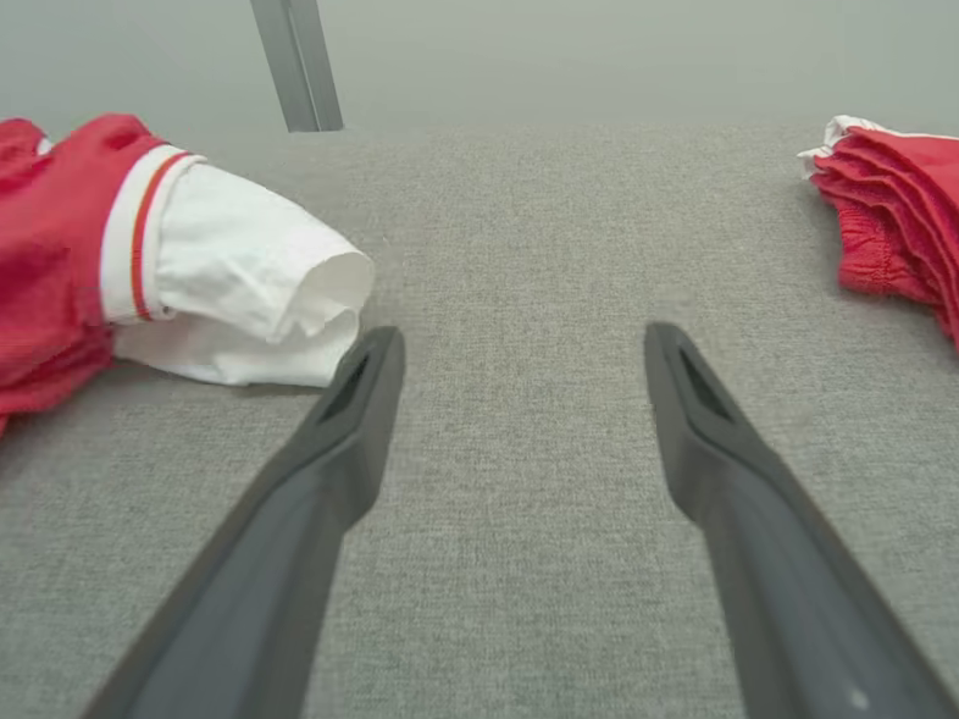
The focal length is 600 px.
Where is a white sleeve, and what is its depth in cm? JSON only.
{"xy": [259, 276], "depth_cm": 20.0}
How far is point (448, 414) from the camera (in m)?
0.212
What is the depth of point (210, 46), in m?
0.728
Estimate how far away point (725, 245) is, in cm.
28.4
